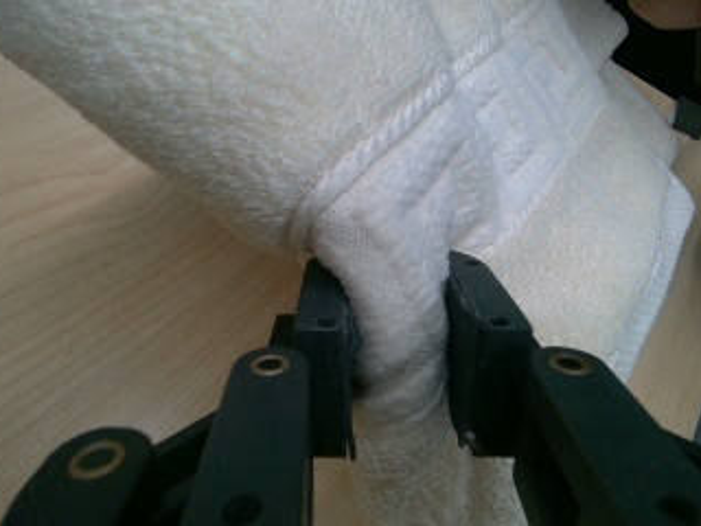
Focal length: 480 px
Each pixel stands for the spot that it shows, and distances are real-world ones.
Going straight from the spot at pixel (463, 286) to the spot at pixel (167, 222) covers 5.7 inches.
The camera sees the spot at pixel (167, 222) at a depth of 7.5 inches.
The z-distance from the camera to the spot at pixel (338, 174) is 3.2 inches.
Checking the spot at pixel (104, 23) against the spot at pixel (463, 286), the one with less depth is the spot at pixel (104, 23).
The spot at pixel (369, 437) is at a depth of 3.5 inches.
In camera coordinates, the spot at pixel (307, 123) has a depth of 3.1 inches.
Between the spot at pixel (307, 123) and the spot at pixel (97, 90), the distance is 1.2 inches.
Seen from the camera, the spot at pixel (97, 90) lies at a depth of 2.7 inches.
